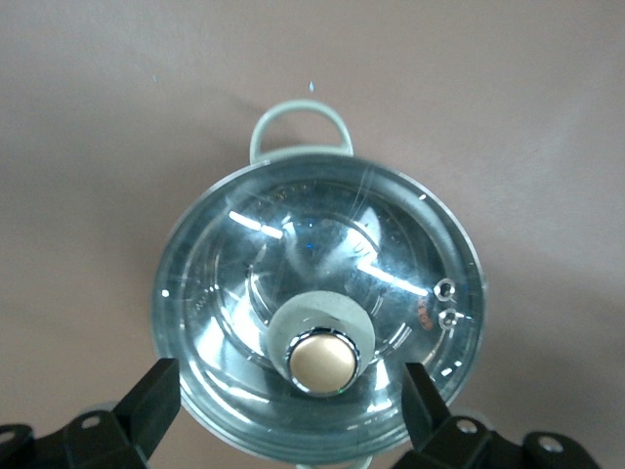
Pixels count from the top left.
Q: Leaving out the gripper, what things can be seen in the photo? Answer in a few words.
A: Pot, glass lid, lid knob, loop handle, plain surface
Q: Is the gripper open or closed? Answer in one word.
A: Open
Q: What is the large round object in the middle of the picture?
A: It is a pot covered with a clear glass lid.
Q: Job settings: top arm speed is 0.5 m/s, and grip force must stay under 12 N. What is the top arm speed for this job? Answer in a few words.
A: 0.5 m/s
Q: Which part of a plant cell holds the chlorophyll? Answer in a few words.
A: The chloroplasts
Q: The tan knob located at 323,362: how far in front of the fingers, along the direction the hand points (millimeters)? Just the number.
A: 52
Q: Does aligning the hand with the tan knob located at 323,362 involve moving right? Answer yes or no.
A: Yes
